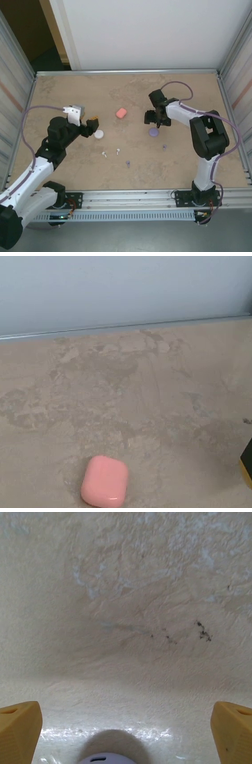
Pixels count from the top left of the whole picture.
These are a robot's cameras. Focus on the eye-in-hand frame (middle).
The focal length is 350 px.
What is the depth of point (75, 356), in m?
0.55
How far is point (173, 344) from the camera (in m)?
0.64
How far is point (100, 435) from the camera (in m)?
0.43
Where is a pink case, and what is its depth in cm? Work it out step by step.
Location: (105, 481)
Opposite edges: (84, 477), (126, 489)
Size in pixels = √((126 - 84)² + (489 - 477)²) = 44 px
Real size ≈ 4.4 cm
Depth = focal length × real size / size in pixels = 350 × 4.4 / 44 = 35.0 cm
